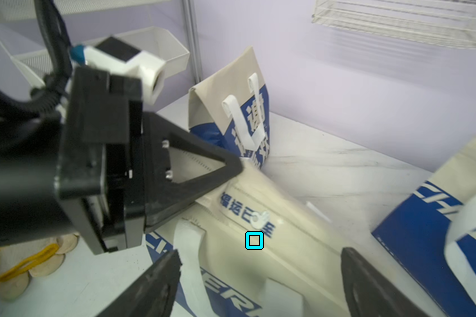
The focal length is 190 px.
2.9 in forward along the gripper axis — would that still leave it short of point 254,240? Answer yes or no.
no

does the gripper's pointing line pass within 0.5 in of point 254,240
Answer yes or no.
no

